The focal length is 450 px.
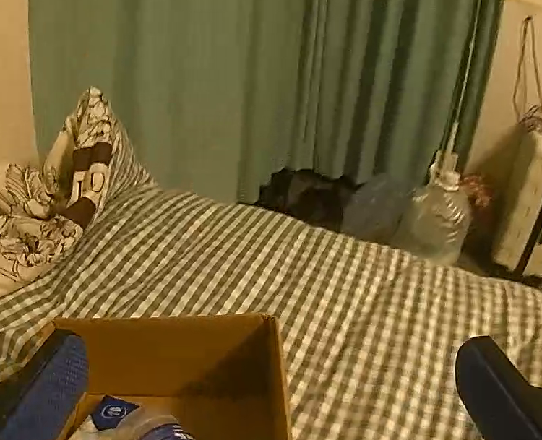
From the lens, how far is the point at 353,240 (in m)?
0.704

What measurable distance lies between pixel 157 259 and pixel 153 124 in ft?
2.310

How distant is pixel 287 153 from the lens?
238.7 centimetres

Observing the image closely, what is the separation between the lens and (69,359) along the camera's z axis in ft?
0.321

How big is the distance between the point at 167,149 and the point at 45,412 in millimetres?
1299

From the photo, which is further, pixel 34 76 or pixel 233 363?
pixel 34 76

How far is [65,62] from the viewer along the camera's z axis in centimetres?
84.1

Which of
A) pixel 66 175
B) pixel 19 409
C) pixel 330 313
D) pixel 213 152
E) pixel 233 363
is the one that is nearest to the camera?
pixel 19 409

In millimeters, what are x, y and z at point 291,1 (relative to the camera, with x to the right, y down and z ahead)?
(94, -1009, 1881)

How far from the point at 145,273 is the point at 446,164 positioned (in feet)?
5.858

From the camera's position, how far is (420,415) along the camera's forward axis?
0.431 meters

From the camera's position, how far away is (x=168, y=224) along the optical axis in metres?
0.695

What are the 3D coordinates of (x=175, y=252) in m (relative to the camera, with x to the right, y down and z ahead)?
(-0.138, 0.048, 0.637)

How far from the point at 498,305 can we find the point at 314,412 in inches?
11.90

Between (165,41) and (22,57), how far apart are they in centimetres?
51.6

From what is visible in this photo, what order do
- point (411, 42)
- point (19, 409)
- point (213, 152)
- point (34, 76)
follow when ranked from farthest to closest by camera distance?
point (411, 42) → point (213, 152) → point (34, 76) → point (19, 409)

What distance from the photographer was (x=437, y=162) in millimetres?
2112

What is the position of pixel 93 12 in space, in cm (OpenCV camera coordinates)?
(-41.0, -47.4, 88.7)

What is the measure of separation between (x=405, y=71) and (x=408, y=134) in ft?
1.089

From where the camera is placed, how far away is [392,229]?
177.2 cm

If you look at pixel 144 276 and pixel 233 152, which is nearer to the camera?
pixel 144 276

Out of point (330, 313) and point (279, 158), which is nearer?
point (330, 313)

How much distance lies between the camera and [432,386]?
46.2 cm
